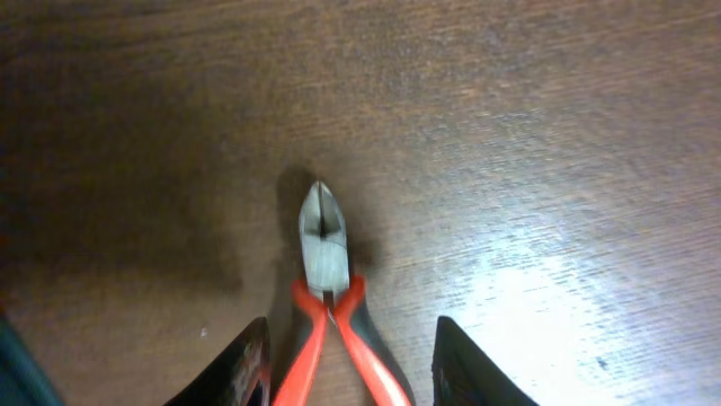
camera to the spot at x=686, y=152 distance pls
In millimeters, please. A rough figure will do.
113

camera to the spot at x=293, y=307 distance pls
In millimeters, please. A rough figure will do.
110

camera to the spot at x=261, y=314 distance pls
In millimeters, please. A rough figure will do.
113

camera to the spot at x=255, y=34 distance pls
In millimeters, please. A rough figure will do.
93

